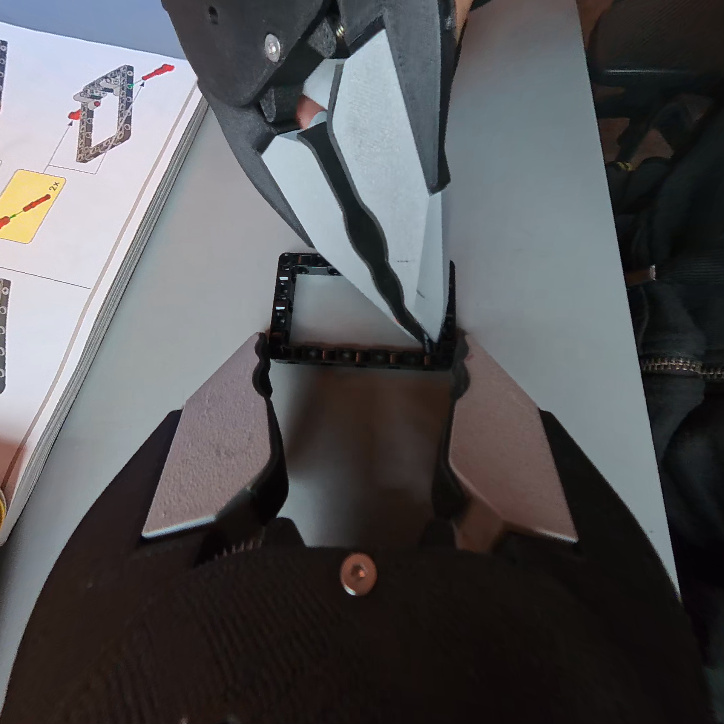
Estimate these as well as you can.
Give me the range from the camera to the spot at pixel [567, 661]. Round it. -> Its depth is about 0.04 m.
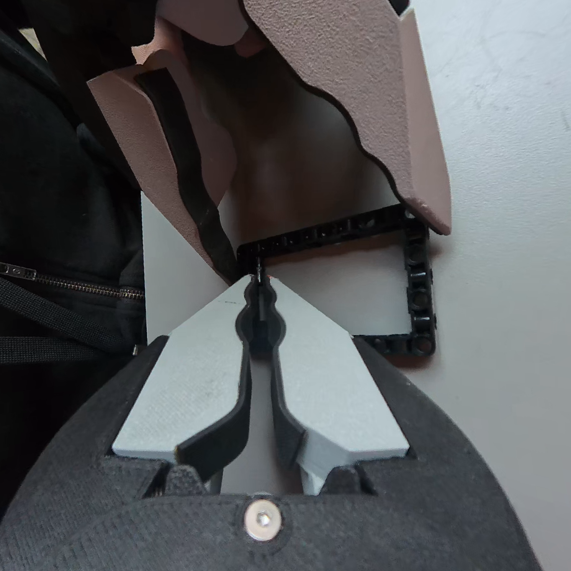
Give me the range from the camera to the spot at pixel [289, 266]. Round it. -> Its depth is about 0.15 m.
